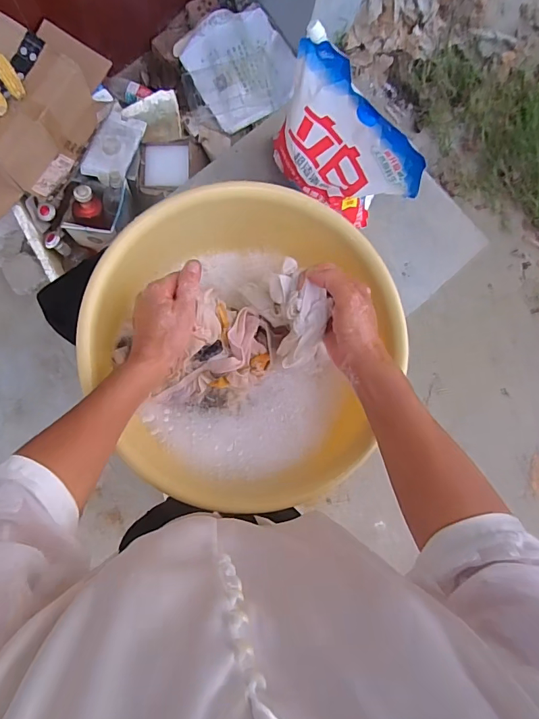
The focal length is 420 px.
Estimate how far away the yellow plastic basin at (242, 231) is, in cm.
55.2
